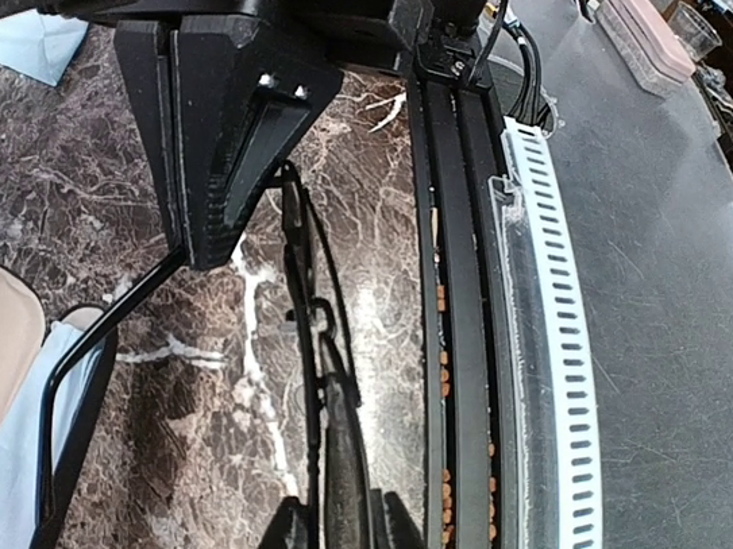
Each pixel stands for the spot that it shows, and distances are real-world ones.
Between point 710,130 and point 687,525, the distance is fifty-four centimetres.
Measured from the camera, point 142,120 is twelve centimetres away.
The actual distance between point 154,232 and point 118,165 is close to five centimetres.
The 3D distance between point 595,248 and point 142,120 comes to thirty-three centimetres.
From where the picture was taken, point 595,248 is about thirty-three centimetres away.
